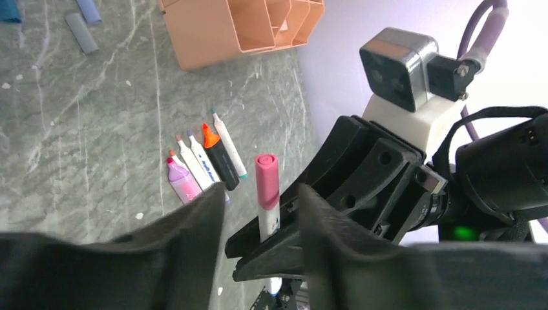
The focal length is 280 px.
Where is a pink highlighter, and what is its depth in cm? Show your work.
Position in the image: (183, 183)
Endpoints: (171, 185), (189, 172)
Size in the image = sqrt((189 - 171)^2 + (185 - 172)^2) = 22 px
True size ≈ 2.3 cm
Depth = focal length * true size / size in the image = 280 * 2.3 / 22 = 29.3 cm
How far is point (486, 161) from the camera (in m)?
0.19
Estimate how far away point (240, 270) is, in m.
0.16
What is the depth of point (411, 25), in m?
0.55
